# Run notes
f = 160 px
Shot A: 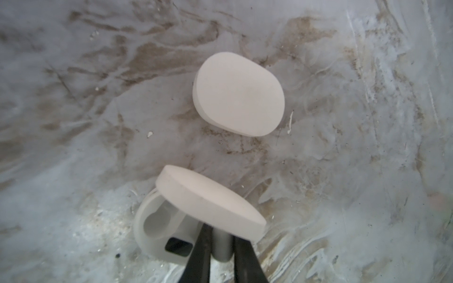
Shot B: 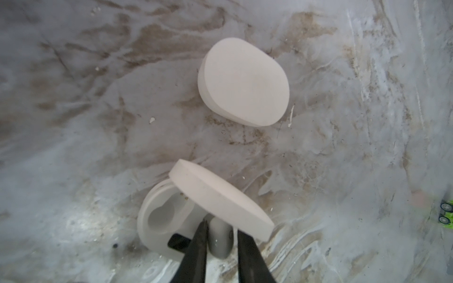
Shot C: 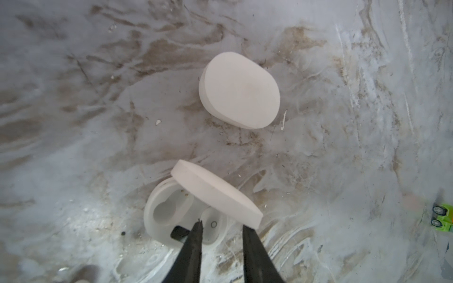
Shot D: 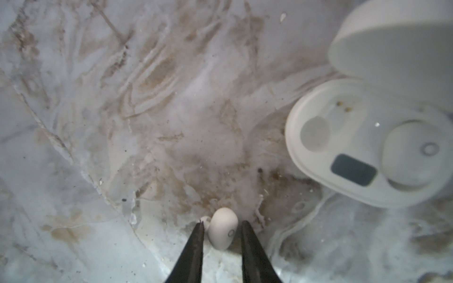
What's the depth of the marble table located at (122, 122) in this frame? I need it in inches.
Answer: 4.3
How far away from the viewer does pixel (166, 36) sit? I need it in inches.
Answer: 3.6
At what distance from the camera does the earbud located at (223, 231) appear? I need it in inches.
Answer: 3.6
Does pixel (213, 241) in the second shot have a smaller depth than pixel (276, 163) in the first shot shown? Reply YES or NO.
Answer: YES.
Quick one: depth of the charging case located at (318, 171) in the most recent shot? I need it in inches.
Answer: 2.6
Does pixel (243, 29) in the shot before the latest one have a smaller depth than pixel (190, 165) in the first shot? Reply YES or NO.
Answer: NO.
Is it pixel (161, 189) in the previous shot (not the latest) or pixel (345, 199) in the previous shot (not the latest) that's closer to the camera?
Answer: pixel (161, 189) in the previous shot (not the latest)
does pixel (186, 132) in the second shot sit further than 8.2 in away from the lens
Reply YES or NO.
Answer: NO.
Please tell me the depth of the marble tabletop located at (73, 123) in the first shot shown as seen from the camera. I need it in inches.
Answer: 3.5
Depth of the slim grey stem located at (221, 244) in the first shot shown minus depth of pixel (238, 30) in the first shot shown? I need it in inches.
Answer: -1.8
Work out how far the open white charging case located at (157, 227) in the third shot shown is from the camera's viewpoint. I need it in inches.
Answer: 3.8
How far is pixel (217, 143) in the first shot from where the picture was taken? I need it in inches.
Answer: 4.6
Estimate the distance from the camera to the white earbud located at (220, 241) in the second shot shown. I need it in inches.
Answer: 3.3
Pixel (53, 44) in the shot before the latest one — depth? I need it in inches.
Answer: 3.5
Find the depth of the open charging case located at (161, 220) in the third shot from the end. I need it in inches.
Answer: 3.4
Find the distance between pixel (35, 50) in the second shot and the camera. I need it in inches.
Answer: 3.0
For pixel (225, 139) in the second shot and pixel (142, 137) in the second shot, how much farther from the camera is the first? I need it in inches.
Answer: 0.8
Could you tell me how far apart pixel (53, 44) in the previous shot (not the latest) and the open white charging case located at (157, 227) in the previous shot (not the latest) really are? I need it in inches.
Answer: 4.5
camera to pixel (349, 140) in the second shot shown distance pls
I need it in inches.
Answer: 6.7
